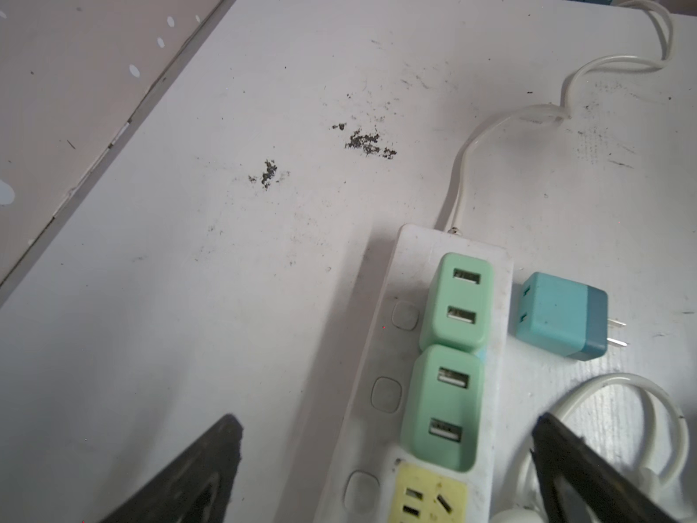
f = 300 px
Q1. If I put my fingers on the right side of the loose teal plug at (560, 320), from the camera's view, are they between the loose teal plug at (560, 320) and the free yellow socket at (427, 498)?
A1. no

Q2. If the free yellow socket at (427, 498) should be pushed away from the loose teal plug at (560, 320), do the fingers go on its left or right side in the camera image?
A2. right

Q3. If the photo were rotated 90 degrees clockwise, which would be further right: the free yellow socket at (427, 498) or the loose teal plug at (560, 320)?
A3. the loose teal plug

